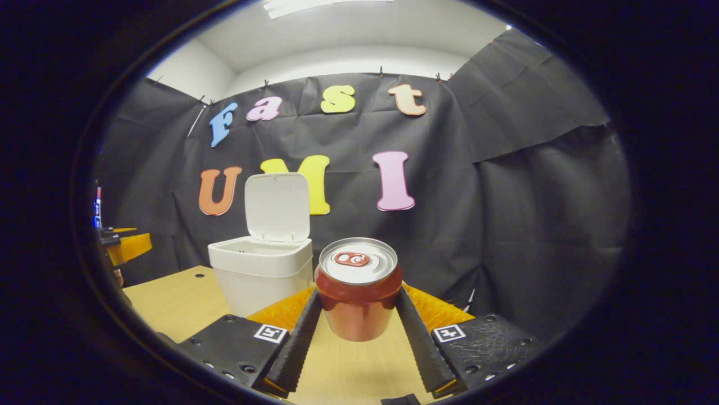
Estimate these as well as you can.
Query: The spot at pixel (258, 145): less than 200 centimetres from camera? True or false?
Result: True
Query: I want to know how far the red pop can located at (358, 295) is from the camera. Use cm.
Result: Approx. 9.7 centimetres
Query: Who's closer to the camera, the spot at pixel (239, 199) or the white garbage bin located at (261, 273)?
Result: The white garbage bin located at (261, 273)
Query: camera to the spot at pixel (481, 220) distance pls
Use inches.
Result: Approx. 28.4 inches
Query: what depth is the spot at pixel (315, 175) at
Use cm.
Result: Approx. 80.3 centimetres
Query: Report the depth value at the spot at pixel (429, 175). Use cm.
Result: Approx. 77.8 centimetres
